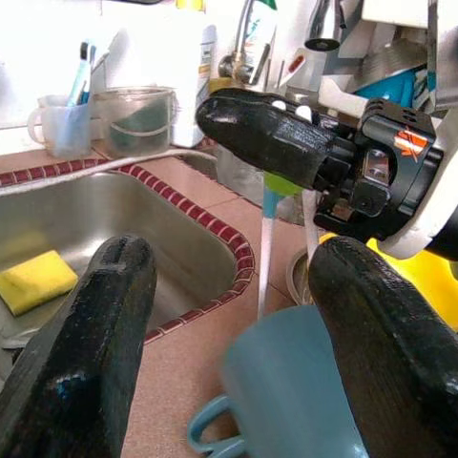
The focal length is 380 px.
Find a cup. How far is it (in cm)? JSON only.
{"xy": [65, 124], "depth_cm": 52.7}
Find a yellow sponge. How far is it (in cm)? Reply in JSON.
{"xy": [33, 281], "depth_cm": 51.6}
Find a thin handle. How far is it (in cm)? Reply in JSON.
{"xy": [222, 405], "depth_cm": 22.1}
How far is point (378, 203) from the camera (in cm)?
13.5
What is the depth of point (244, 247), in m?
0.411
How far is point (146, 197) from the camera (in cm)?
53.4
